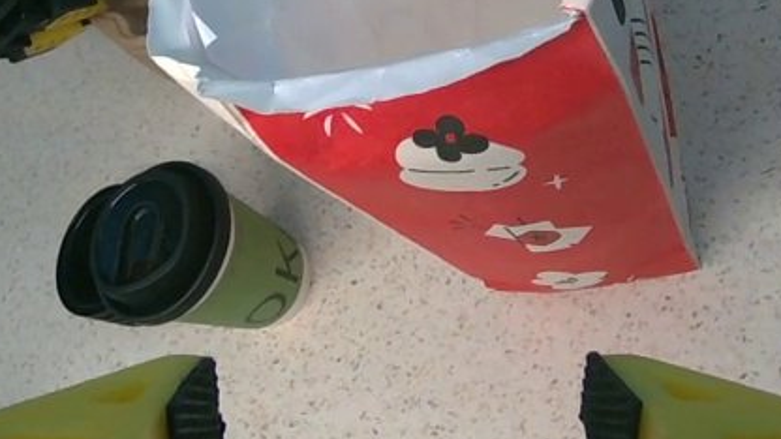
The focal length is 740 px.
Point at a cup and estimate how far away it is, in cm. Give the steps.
Location: (162, 248)
Edges: (182, 320), (187, 164)
Span in pixels = √((187 - 182)² + (320 - 164)²) = 156 px
Actual span ≈ 8.2 cm
Depth = focal length · actual span / span in pixels = 740 · 8.2 / 156 = 38.9 cm
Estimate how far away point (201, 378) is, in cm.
8.7
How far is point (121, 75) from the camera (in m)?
0.643
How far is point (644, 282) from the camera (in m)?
0.375
